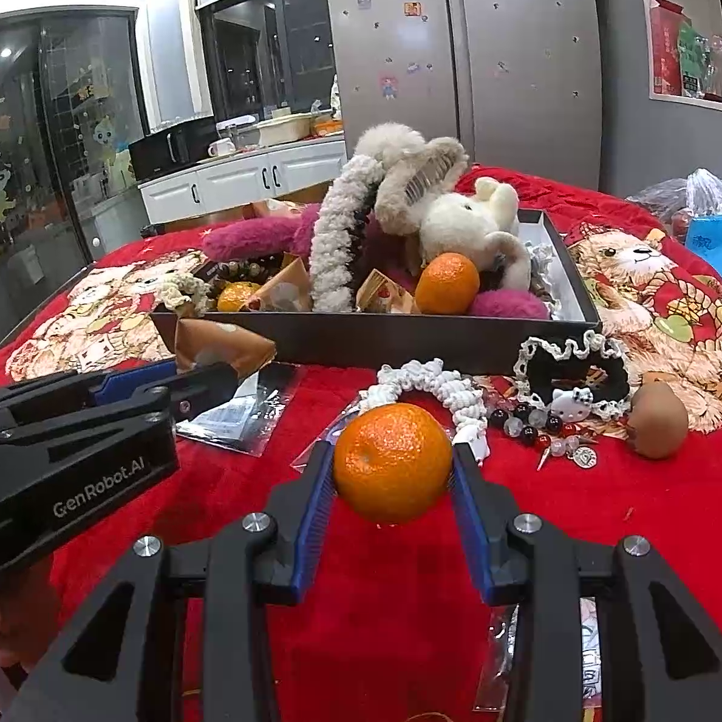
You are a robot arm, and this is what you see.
Would the tangerine at [392, 454] make it through a 7 cm-wide passage? Write 1 for yes and 0 for no.
1

What is the distance between the camera and the tangerine at [392, 454]?
That's 10.1 cm.

Quick one: depth of the brown ball?
The depth is 14.2 cm.

